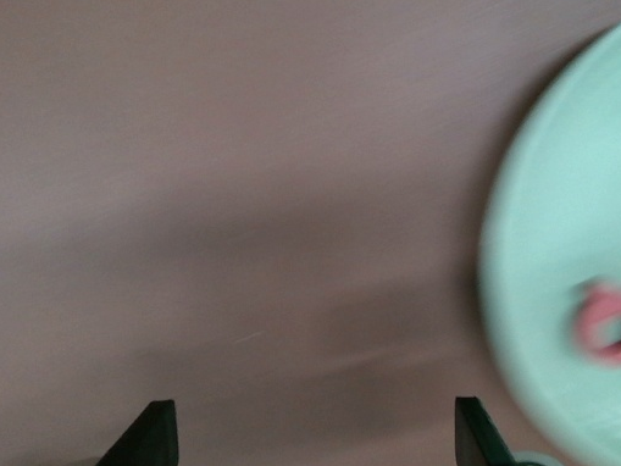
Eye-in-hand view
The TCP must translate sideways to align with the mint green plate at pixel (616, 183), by 0.119 meters to the right.
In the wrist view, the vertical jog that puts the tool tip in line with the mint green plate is 0.077 meters up.
